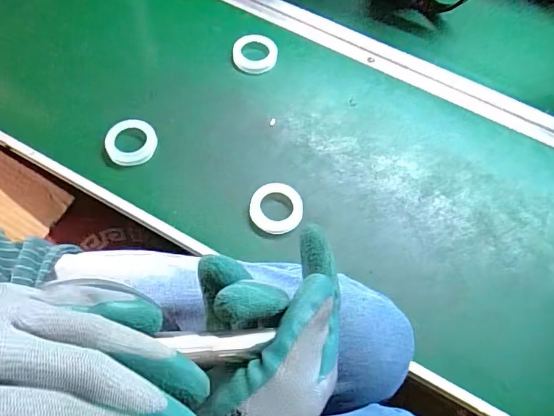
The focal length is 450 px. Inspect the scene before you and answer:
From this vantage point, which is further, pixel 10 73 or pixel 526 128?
pixel 10 73

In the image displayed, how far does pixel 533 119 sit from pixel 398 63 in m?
0.188

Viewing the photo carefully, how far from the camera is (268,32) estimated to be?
1.962ft

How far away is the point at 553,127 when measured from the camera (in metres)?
0.582

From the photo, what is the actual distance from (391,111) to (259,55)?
0.187 metres

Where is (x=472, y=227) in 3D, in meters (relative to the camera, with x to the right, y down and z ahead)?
(0.222, 0.022, 0.506)

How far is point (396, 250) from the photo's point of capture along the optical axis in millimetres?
491

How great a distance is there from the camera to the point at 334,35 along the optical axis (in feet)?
2.016

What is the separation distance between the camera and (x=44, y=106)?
2.154ft

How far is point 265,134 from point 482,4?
39.3cm

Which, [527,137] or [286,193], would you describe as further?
[527,137]

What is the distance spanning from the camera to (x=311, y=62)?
0.594 metres

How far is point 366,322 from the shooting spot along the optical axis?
1.076 ft

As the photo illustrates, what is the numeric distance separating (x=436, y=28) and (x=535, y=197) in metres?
0.281

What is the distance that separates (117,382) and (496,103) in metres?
0.582

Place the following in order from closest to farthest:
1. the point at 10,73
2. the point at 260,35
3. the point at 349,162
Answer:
the point at 349,162, the point at 260,35, the point at 10,73

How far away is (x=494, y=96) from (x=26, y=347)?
0.605 m

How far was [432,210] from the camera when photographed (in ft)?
1.683

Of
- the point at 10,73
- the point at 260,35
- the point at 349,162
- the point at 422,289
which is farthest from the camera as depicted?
the point at 10,73

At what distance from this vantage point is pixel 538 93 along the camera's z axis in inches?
24.07

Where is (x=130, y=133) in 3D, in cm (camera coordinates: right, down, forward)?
(-17.2, -8.7, 52.3)

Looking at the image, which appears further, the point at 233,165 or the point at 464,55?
the point at 464,55

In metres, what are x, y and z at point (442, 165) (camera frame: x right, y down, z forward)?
(0.200, -0.051, 0.539)
